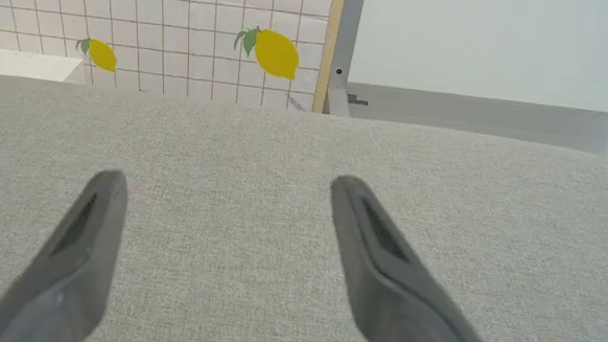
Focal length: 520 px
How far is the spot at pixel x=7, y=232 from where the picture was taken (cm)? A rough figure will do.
about 27 centimetres
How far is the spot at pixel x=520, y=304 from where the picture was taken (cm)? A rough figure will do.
about 31 centimetres
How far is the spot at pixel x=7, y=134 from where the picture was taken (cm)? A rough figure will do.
about 35 centimetres
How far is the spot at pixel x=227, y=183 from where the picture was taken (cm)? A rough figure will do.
about 34 centimetres
